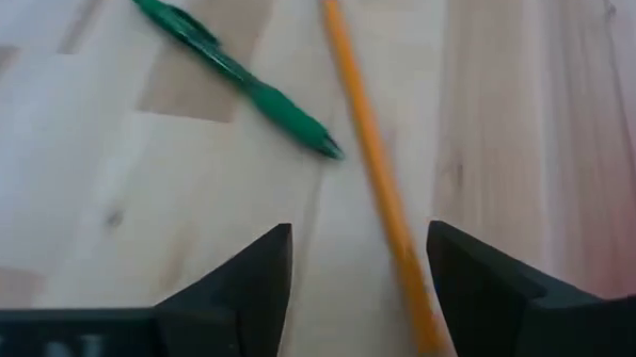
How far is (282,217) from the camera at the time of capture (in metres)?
0.133

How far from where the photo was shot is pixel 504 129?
0.486 ft

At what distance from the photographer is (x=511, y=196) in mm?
135

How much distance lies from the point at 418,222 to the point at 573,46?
12.4cm

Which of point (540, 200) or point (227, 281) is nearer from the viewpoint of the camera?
point (227, 281)

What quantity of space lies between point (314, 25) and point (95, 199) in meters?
0.128

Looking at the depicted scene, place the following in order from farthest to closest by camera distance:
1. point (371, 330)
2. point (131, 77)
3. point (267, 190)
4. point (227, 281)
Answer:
1. point (131, 77)
2. point (267, 190)
3. point (371, 330)
4. point (227, 281)

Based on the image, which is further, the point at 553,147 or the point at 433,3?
the point at 433,3

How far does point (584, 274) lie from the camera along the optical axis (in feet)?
0.401

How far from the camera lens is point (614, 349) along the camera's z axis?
0.143 feet

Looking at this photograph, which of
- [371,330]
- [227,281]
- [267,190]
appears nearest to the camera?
[227,281]

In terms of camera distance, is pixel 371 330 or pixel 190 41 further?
pixel 190 41

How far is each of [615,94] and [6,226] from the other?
26.4 centimetres

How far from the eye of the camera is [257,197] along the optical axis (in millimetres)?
137

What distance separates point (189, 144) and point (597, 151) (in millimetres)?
173

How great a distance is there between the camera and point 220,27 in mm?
176

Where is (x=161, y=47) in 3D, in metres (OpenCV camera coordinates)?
(-0.077, -0.065, 0.171)

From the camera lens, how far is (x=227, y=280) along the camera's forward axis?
0.224ft

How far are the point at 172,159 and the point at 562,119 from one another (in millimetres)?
170

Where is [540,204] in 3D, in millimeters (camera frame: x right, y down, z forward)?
(88, 10, 134)

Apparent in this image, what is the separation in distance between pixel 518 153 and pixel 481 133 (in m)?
0.017

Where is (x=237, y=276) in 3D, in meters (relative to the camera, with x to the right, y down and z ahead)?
(-0.016, 0.020, 0.071)

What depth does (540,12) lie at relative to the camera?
6.95 inches
